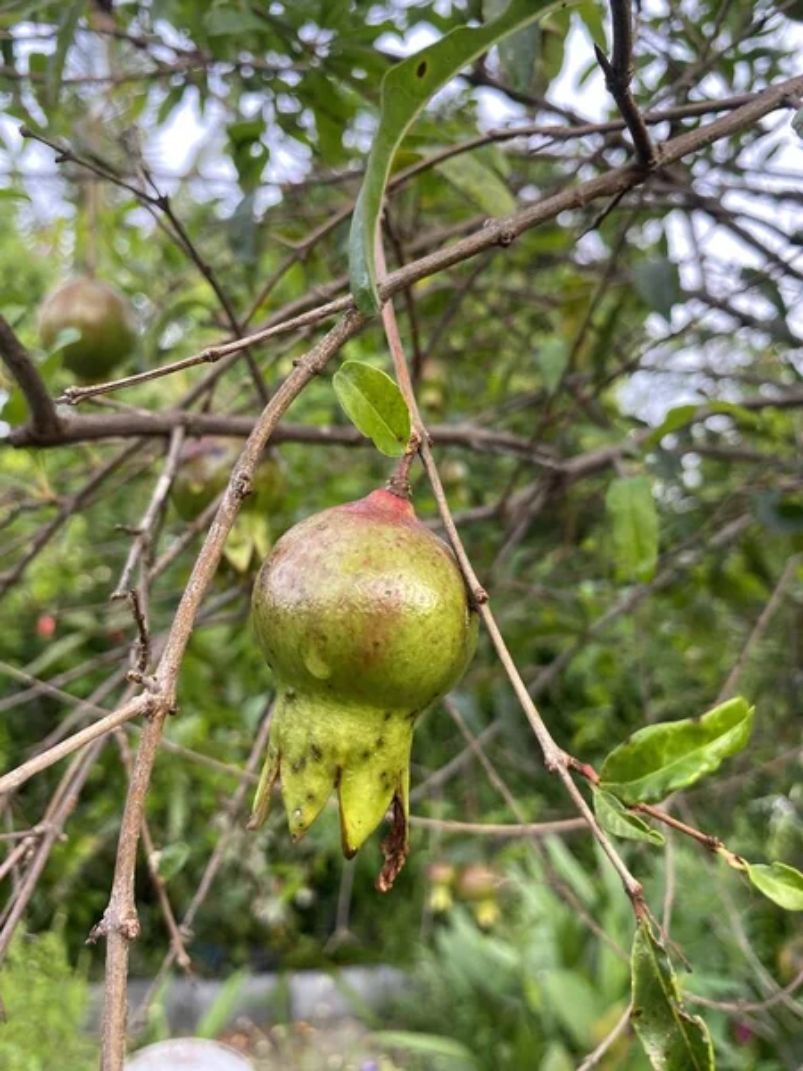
<question>Has the unripe green pomegranate at <355, 663> got more than 50 centimeters of space between it and the camera? Answer in JSON.</question>
<answer>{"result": false}</answer>
<question>How far does the camera sit from the glossy leaf at <675, 754>? Use cm. Answer in JSON.</question>
<answer>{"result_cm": 32.6}</answer>
<question>Distance of the spot at pixel <438, 641> from the lens? Use cm. Answer in JSON.</question>
<answer>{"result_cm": 33.5}</answer>
<question>Tell me the distance from the viewpoint to the spot at pixel <386, 748>. Use cm. Answer in JSON.</question>
<answer>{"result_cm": 34.6}</answer>
<question>What depth does the camera see the spot at pixel <402, 664> at? Use cm. Answer in JSON.</question>
<answer>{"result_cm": 33.3}</answer>
<question>what's the real distance the glossy leaf at <675, 754> to the spot at pixel <363, 545>
Use cm. Answer in JSON.</question>
<answer>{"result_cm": 8.0}</answer>
<question>So how far away from us is the spot at pixel <363, 545> in this picture? Use cm. Answer in JSON.</question>
<answer>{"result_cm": 33.7}</answer>
